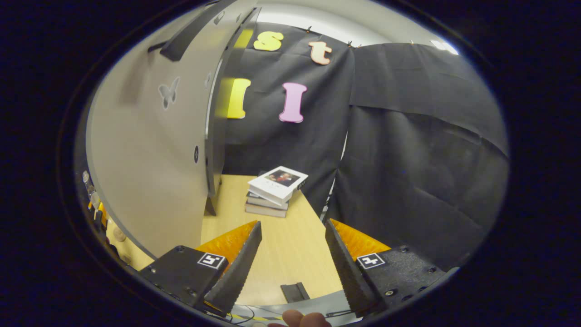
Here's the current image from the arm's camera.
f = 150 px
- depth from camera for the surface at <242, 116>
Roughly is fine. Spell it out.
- seven hundred ninety-one millimetres
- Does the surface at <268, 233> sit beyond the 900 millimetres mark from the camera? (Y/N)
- N
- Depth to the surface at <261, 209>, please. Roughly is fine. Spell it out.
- five hundred sixty-nine millimetres
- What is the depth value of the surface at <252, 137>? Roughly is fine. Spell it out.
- eight hundred seventy-four millimetres
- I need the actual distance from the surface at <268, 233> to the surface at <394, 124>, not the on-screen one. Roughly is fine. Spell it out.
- nine hundred thirty-eight millimetres
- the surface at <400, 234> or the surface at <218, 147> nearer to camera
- the surface at <218, 147>
